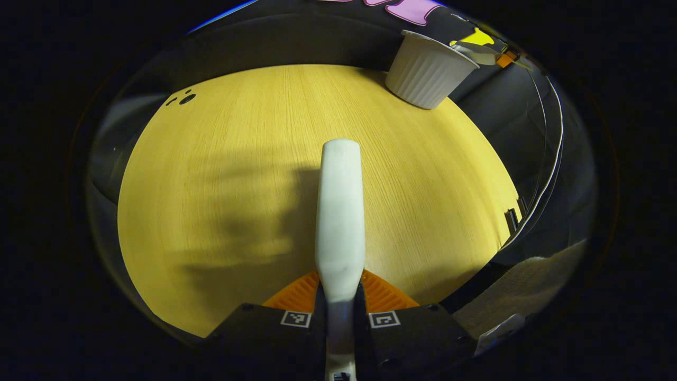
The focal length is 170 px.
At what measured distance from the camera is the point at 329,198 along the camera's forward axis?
0.379 feet

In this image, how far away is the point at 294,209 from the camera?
0.186 metres

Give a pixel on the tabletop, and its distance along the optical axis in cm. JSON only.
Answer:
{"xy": [238, 174], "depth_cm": 18.5}

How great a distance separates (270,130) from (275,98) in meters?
0.099

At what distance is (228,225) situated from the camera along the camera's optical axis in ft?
0.534

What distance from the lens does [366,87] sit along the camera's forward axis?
0.316m

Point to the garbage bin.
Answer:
[425, 71]

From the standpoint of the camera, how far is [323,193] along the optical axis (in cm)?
11.8

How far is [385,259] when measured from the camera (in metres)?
0.187

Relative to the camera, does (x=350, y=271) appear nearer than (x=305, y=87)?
Yes

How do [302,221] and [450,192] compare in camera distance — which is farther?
[450,192]

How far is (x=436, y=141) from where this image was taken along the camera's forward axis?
29.6 centimetres

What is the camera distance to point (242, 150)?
197mm

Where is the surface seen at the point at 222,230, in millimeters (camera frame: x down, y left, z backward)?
(47, 135, -159)

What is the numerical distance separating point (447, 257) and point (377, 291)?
179mm

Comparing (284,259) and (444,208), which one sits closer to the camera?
(284,259)

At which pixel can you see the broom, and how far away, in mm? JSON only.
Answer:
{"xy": [340, 212], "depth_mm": 111}

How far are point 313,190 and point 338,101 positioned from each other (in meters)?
0.205

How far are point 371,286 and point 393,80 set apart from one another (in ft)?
1.411

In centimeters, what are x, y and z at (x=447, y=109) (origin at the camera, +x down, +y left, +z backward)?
(-29.4, -33.1, -37.6)
